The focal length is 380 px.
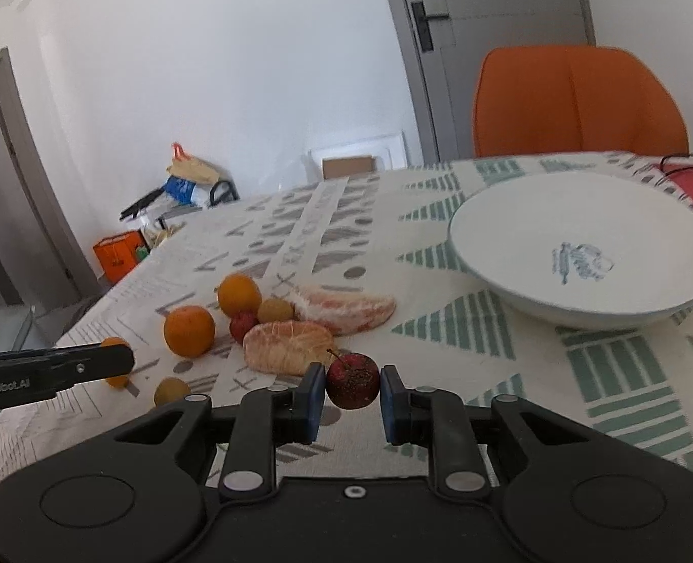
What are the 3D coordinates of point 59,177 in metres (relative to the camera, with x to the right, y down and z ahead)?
(-1.949, -0.705, 1.949)

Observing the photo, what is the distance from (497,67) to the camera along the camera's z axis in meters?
0.604

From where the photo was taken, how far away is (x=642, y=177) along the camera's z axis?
1.040 feet

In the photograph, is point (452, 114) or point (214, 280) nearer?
point (214, 280)

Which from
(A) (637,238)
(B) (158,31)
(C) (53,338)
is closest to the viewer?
(A) (637,238)

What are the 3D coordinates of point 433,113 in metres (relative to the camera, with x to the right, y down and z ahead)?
(0.376, -0.730, 1.504)

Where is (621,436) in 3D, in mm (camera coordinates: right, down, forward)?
(130, 73, 133)

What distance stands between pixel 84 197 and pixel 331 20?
2.023 metres

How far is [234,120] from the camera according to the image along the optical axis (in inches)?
67.45

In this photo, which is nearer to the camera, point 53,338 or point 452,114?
point 452,114

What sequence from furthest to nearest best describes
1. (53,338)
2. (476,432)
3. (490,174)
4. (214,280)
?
(53,338) → (490,174) → (214,280) → (476,432)

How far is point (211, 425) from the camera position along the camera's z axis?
8.6 cm

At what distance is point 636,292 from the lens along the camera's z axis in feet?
0.642

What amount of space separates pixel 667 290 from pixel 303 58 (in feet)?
5.566

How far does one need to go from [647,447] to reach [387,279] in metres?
0.215

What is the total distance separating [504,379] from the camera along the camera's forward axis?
0.185m

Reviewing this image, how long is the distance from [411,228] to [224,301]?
7.11 inches

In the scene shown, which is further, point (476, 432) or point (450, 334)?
point (450, 334)

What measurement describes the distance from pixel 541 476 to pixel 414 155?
1722mm

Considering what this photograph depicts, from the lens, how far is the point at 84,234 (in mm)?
2202

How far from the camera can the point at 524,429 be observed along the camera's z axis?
70 millimetres

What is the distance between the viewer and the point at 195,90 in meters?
1.650

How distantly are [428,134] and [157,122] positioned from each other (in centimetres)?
144.2
